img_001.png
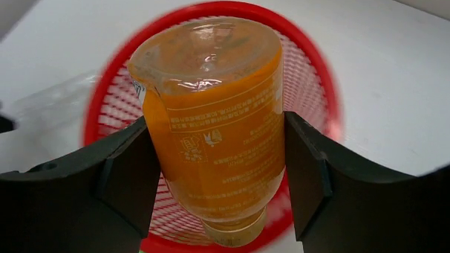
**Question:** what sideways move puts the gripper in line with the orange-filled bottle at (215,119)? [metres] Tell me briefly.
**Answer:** About 0.001 meters left.

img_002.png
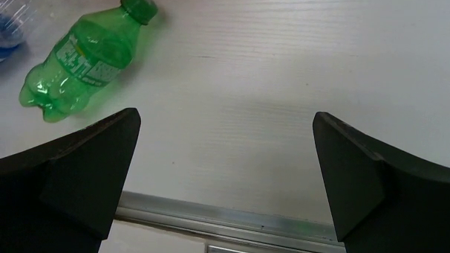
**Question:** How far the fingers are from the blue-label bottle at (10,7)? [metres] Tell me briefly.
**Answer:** 0.301 meters in a straight line.

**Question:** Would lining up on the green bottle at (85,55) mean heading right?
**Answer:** No

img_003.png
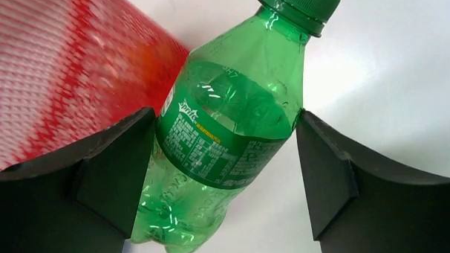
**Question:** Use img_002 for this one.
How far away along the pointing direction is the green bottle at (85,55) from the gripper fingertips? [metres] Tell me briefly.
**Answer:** Close to 0.103 meters.

